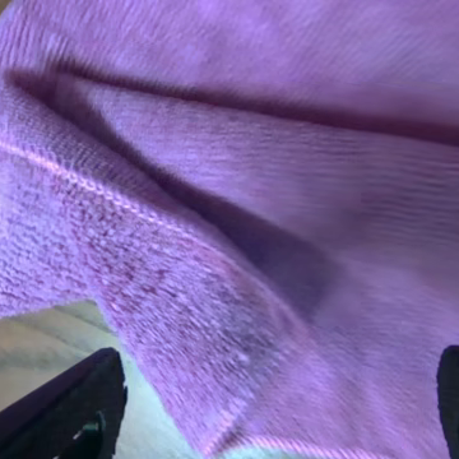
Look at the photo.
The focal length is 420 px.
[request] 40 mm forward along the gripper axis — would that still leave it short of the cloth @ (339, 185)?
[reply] yes
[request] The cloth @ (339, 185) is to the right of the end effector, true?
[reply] yes
